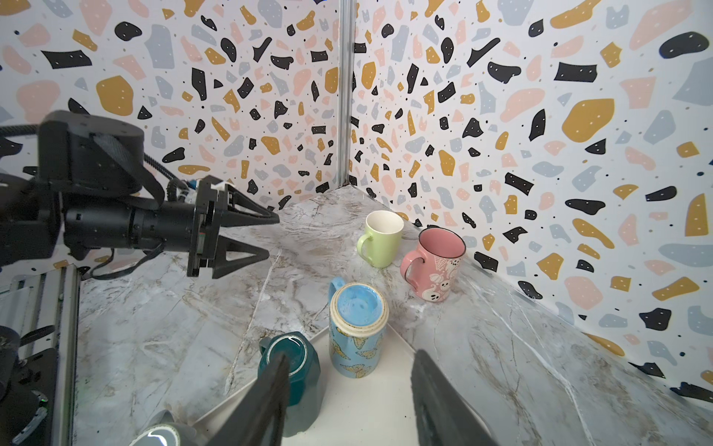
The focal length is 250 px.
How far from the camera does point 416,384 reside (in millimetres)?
88

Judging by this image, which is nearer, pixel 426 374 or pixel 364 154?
pixel 426 374

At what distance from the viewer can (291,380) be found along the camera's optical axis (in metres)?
0.276

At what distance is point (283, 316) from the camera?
18.35 inches

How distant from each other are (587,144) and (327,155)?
649 mm

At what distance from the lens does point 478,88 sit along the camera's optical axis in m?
0.508

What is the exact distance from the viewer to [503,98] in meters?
0.480

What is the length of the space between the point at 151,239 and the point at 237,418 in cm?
29.1

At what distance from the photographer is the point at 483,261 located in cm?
61.6

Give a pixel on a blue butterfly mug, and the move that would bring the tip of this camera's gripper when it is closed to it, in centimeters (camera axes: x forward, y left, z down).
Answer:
(357, 328), offset (23.0, -0.9, 8.0)

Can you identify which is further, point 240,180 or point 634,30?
point 240,180

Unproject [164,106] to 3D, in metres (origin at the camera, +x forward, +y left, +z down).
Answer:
(0.531, 0.396, -0.227)

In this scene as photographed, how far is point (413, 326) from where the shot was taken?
18.20 inches

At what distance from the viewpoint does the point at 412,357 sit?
16.24 inches

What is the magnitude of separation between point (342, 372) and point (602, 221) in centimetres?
49.4

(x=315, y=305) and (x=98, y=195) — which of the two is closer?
(x=98, y=195)

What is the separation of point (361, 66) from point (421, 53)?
0.198 m

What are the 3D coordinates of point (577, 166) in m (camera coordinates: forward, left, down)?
(0.429, -0.389, -0.088)
